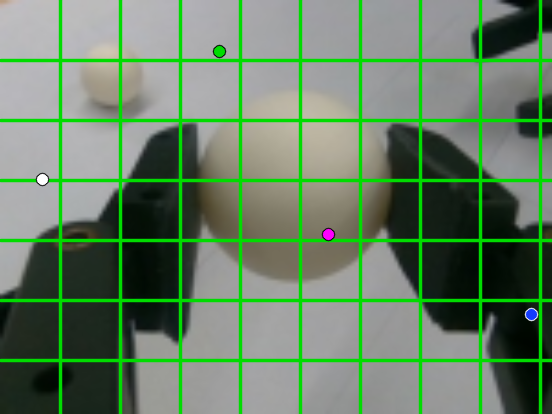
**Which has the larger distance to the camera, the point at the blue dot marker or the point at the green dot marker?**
the point at the green dot marker

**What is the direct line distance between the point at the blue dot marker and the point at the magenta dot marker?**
4.2 cm

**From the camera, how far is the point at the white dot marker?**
27.2 cm

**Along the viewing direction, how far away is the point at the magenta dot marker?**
10.1 cm

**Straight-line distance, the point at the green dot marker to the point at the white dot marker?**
17.4 cm

